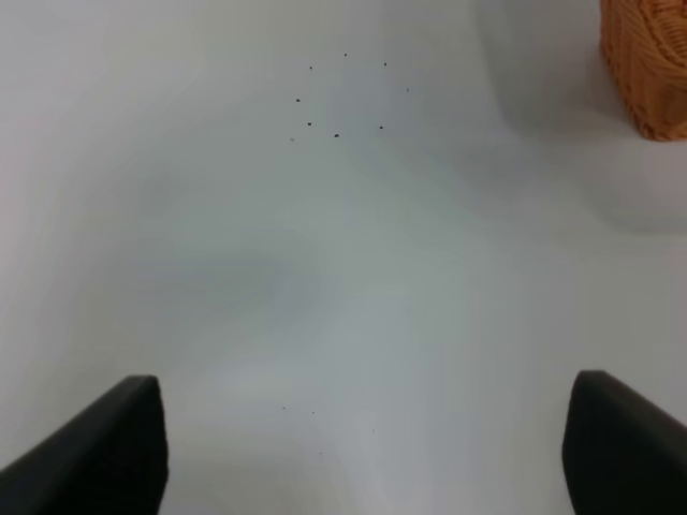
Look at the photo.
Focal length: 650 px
Question: How far is the spot at (528,268) from me, looking through this camera? Measure in metres.
Answer: 0.419 m

Question: is the camera less than 0.8 m away from the spot at (68,354)
Write 1 for yes and 0 for no.
Answer: 1

Question: In terms of distance from the camera, does the spot at (120,430) exceed the spot at (362,24)? Write 1 for yes and 0 for no.
Answer: 0

Question: At what distance from the camera does the spot at (502,297) appear? Measure in metres.
Answer: 0.408 m

